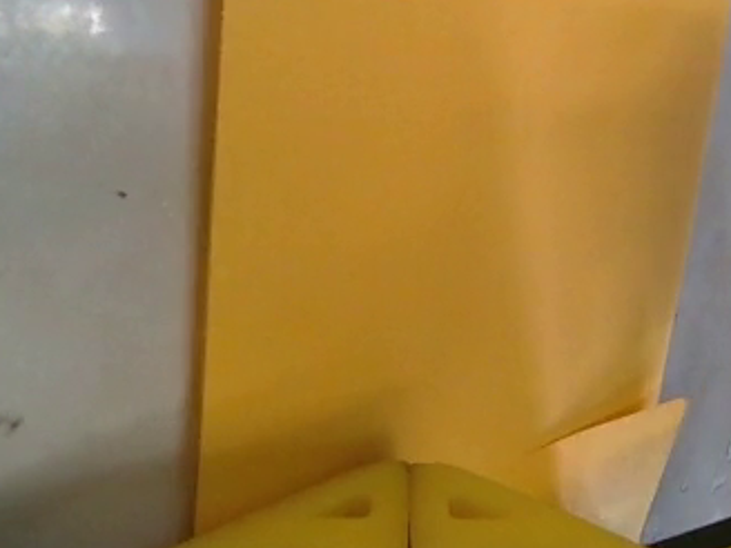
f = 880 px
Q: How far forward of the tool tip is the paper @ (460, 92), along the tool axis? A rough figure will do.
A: Estimated 0.02 metres.
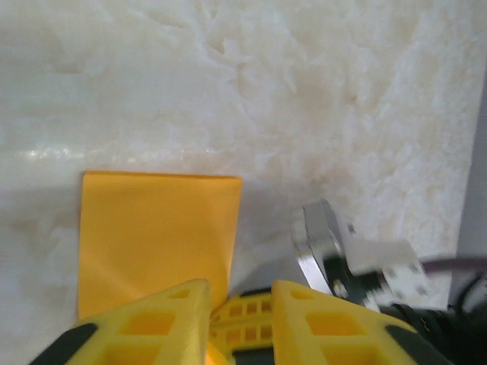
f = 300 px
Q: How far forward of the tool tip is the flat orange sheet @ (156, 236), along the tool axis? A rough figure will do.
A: Estimated 0.08 metres.
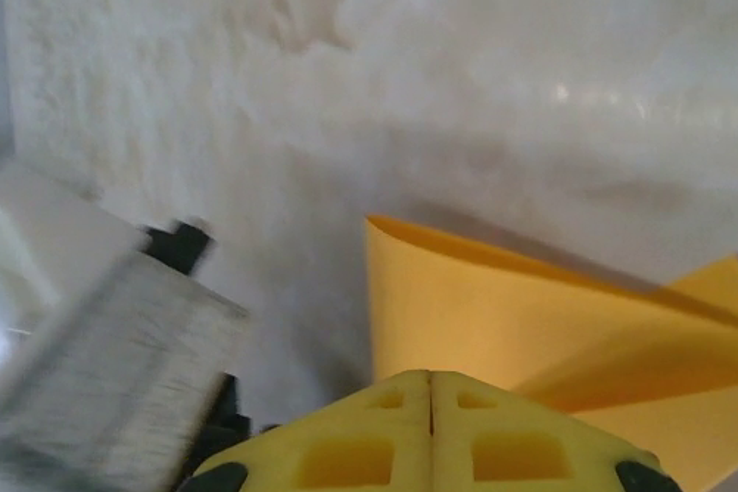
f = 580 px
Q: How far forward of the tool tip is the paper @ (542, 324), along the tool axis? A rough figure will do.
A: Estimated 0.02 metres.
